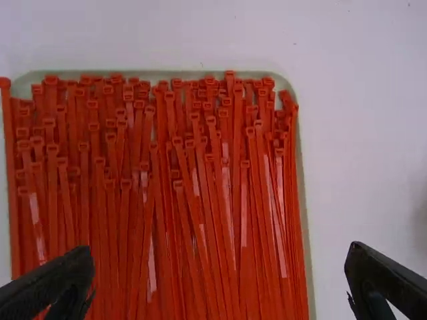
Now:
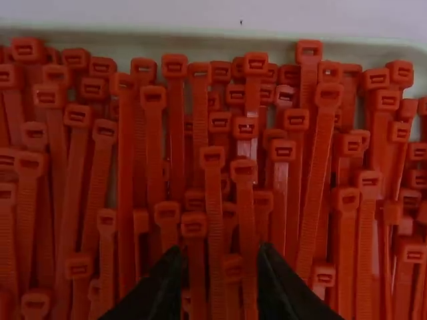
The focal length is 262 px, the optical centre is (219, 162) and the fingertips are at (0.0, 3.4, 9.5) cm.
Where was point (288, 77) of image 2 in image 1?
[222, 85]
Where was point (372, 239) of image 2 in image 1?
[262, 147]
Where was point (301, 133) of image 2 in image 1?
[229, 106]
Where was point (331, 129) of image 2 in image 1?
[240, 104]
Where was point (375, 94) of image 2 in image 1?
[258, 90]
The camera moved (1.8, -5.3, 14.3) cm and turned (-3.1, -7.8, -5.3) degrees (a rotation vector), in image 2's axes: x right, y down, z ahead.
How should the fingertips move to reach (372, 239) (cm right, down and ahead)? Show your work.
Same point in image 1: (262, 147)
Lens distortion: small
Corrected for the turn = (262, 147) rotated by (3.1, 7.8, 5.3) degrees = (302, 138)
Parallax in y = 138 - 239 = -101 px
Pixels from centre = 138 - 162 = -24 px
Depth = (focal length * move down - pixels from centre * move ahead) / parallax = (262 * (-5.3) - (-24) * 14.3) / (-101) = (-1388.6 - (-343.2)) / (-101) = -1045.4 / (-101) = 10.4 cm
Right of the camera = (x - centre x) * depth / focal length = (372 - 219) * 10.4 / 262 = 6.1 cm
Down from the camera = (y - centre y) * depth / focal length = (239 - 162) * 10.4 / 262 = 3.1 cm
Offset = (right, down, depth) - fingertips = (6.1, 3.1, 10.4) - (0.0, 3.4, 9.5) = (6.1, -0.3, 0.9) cm
If I closed now, would that point be between the fingertips? no
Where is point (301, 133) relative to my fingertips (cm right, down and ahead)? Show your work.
Same point in image 1: (229, 106)
Lens distortion: small
Corrected for the turn = (229, 106) rotated by (3.1, 7.8, 5.3) degrees = (271, 93)
Parallax in y = 93 - 133 = -40 px
Pixels from centre = 93 - 162 = -69 px
Depth = (focal length * move down - pixels from centre * move ahead) / parallax = (262 * (-5.3) - (-69) * 14.3) / (-40) = (-1388.6 - (-986.7)) / (-40) = -401.9 / (-40) = 10.0 cm
Right of the camera = (x - centre x) * depth / focal length = (301 - 219) * 10.0 / 262 = 3.1 cm
Down from the camera = (y - centre y) * depth / focal length = (133 - 162) * 10.0 / 262 = -1.1 cm
Offset = (right, down, depth) - fingertips = (3.1, -1.1, 10.0) - (0.0, 3.4, 9.5) = (3.1, -4.5, 0.5) cm
If I closed now, would that point be between the fingertips? no
